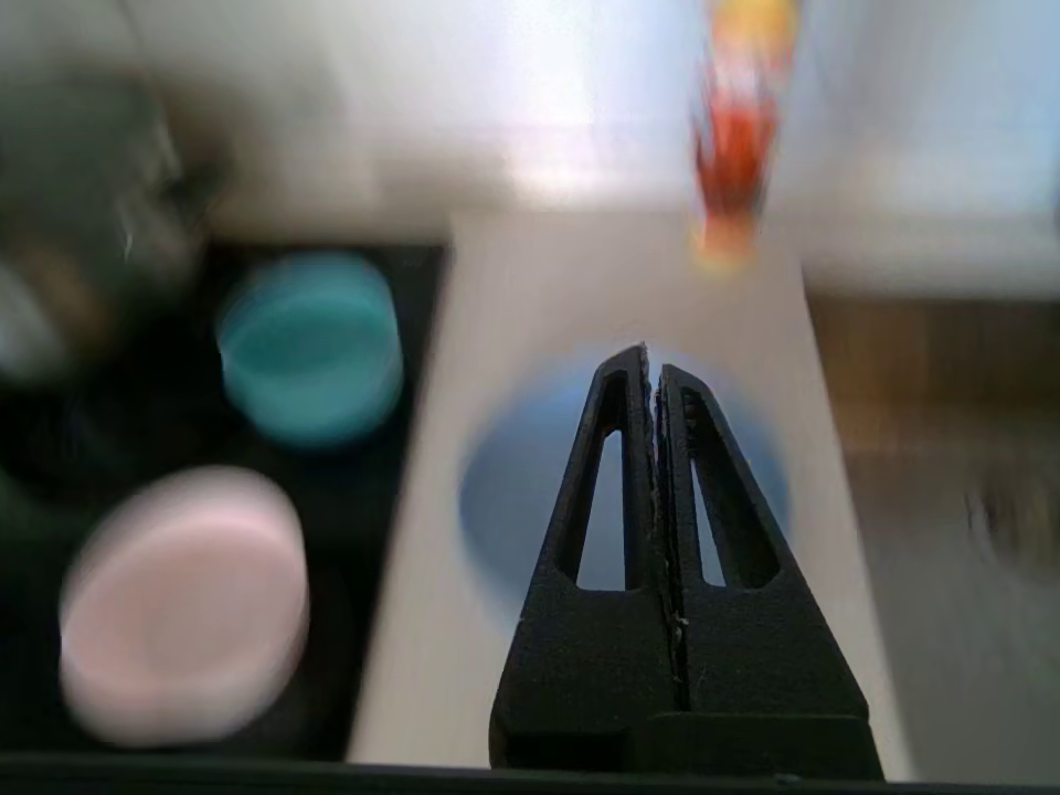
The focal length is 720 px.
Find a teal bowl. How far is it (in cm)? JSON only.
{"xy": [306, 332], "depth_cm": 53.2}
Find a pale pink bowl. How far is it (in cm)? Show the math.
Pixel: (183, 605)
Opposite edges: (61, 615), (306, 597)
Apparent size = √((306 - 61)² + (615 - 597)²) = 246 px
Real size ≈ 13.1 cm
Depth = focal length × real size / apparent size = 720 × 13.1 / 246 = 38.3 cm
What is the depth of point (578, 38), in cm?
56.9
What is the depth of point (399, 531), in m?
0.46
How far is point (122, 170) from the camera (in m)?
0.52
